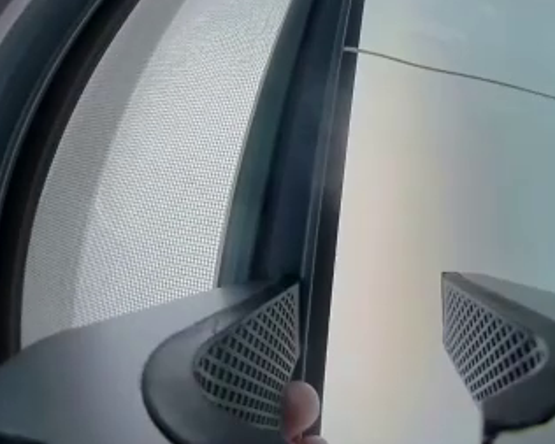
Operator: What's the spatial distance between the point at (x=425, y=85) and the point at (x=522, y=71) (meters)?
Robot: 0.127
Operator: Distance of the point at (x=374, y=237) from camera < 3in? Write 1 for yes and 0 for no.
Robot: 0
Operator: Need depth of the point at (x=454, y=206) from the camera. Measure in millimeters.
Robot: 164
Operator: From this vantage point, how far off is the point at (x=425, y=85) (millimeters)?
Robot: 176
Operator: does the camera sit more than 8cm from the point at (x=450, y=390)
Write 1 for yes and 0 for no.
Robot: 1
